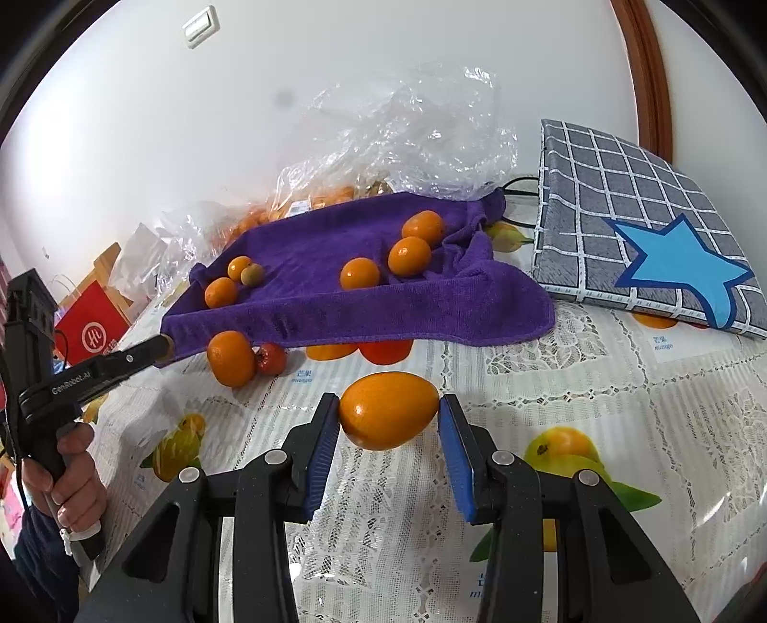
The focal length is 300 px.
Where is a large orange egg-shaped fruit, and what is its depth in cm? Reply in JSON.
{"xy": [384, 409], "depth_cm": 10.4}
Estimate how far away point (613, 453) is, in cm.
10.3
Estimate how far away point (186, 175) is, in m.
0.521
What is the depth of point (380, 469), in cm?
13.5
